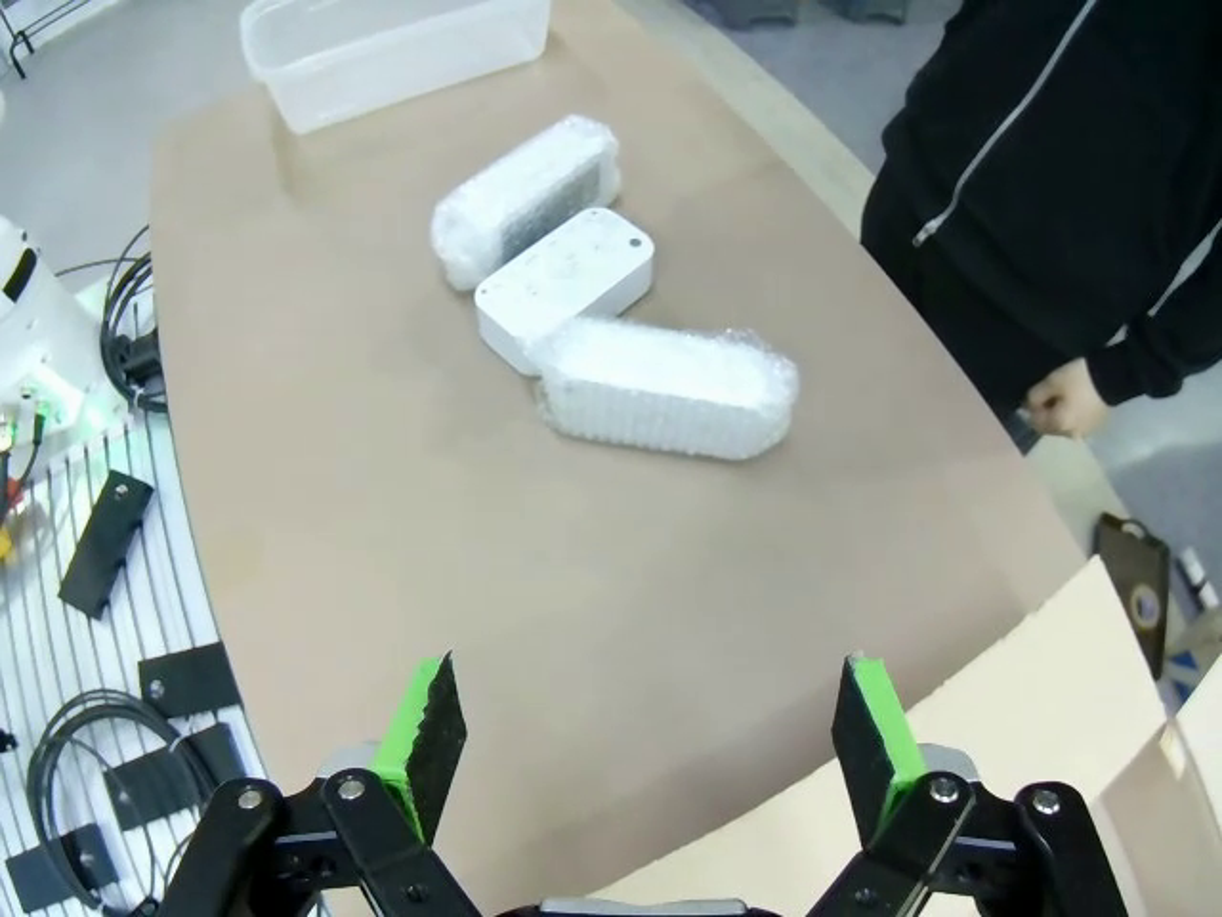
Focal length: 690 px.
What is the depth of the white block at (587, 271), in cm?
51.9
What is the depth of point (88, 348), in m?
0.605
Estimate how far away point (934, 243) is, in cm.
59.4
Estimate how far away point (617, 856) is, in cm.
37.1
